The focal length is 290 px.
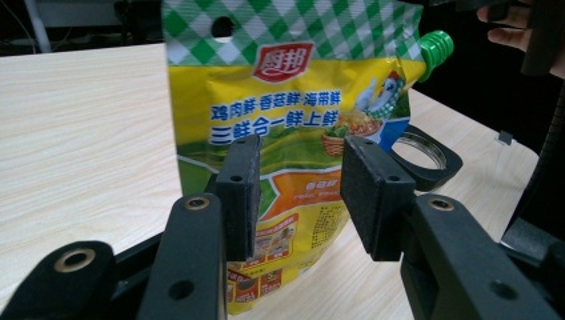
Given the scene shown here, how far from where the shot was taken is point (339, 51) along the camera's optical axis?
0.116m

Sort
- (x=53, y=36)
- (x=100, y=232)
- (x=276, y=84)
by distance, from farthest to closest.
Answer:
(x=53, y=36) > (x=100, y=232) > (x=276, y=84)

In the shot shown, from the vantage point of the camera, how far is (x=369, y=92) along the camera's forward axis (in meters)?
0.137

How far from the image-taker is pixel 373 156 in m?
0.092

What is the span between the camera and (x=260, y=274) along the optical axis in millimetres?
184

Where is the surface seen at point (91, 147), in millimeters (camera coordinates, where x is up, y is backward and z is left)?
(14, -304, 202)

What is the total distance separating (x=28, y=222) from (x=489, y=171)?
0.548 metres

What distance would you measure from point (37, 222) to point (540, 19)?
1.569ft

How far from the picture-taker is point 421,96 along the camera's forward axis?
0.598 m

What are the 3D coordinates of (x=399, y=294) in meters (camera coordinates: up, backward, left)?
(-0.114, -0.246, -0.100)

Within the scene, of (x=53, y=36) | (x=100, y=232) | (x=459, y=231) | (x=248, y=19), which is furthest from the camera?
(x=53, y=36)

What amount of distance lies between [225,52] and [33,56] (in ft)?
1.607

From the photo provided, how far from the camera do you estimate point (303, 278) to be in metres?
0.240

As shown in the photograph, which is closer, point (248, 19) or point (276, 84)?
point (248, 19)

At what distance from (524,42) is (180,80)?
376 mm

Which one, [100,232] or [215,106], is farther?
[100,232]

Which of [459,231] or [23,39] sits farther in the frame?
[23,39]

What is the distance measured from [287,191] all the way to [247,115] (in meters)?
0.059

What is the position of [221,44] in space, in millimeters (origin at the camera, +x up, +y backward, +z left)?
(36, -90, 19)

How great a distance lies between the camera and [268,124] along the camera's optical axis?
11.9 cm

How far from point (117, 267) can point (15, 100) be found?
1.319 ft

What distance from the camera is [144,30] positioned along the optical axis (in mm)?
1108

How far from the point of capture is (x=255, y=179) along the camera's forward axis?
0.292 feet
